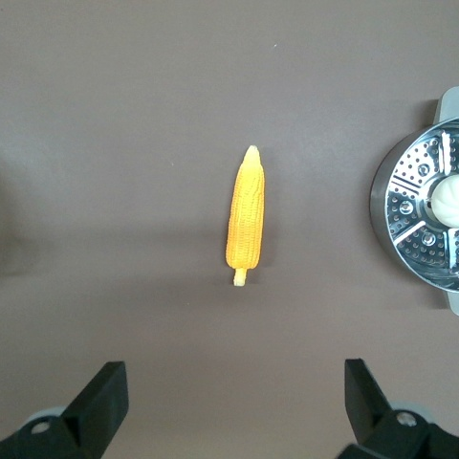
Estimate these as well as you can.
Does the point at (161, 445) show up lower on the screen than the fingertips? Yes.
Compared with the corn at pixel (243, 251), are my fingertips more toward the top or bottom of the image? The fingertips are closer to the bottom edge than the corn at pixel (243, 251).
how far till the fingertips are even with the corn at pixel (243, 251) That'd be 375 mm.
